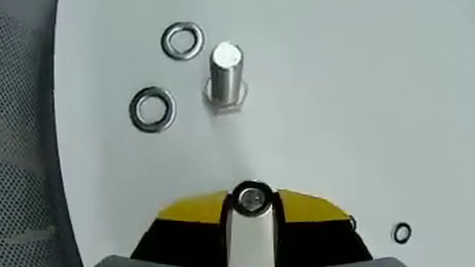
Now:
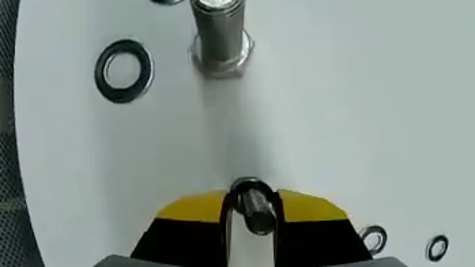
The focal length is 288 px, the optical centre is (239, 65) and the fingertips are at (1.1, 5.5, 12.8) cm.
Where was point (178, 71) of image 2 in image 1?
[194, 109]
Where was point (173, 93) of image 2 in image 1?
[191, 125]
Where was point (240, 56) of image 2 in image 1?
[238, 97]
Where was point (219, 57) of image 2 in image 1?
[224, 99]
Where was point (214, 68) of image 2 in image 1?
[220, 106]
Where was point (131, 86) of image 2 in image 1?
[159, 121]
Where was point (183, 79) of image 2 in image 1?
[197, 114]
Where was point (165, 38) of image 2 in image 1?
[181, 85]
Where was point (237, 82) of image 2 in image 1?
[238, 115]
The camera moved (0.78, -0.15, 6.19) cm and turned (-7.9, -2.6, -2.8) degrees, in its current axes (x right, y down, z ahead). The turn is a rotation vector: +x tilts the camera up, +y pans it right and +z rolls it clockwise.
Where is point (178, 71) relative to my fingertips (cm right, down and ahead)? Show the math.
Same point in image 1: (194, 109)
Lens distortion: small
Without the rotation = (194, 109) rotated by (7.9, 2.6, 2.8) degrees = (207, 67)
Shift in x = 207 − 178 = 29 px
Pixels from centre = 207 − 239 = -32 px
Depth = (focal length × move right − pixels from centre × move ahead) / shift = (288 × 0.78 − (-32) × 6.19) / 29 = (224.64 − (-198.08)) / 29 = 422.72 / 29 = 14.6 cm
Right of the camera = (x − centre x) × depth / focal length = (178 − 239) × 14.6 / 288 = -3.1 cm
Down from the camera = (y − centre y) × depth / focal length = (71 − 65) × 14.6 / 288 = 0.3 cm
Offset = (right, down, depth) − fingertips = (-3.1, 0.3, 14.6) − (1.1, 5.5, 12.8) = (-4.2, -5.2, 1.8) cm
Between the fingers? no
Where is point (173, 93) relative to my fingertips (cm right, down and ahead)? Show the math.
Same point in image 1: (191, 125)
Lens distortion: small
Without the rotation = (191, 125) rotated by (7.9, 2.6, 2.8) degrees = (203, 82)
Shift in x = 203 − 173 = 30 px
Pixels from centre = 203 − 239 = -36 px
Depth = (focal length × move right − pixels from centre × move ahead) / shift = (288 × 0.78 − (-36) × 6.19) / 30 = (224.64 − (-222.84)) / 30 = 447.48 / 30 = 14.9 cm
Right of the camera = (x − centre x) × depth / focal length = (173 − 239) × 14.9 / 288 = -3.4 cm
Down from the camera = (y − centre y) × depth / focal length = (93 − 65) × 14.9 / 288 = 1.4 cm
Offset = (right, down, depth) − fingertips = (-3.4, 1.4, 14.9) − (1.1, 5.5, 12.8) = (-4.5, -4.1, 2.1) cm
Between the fingers? no
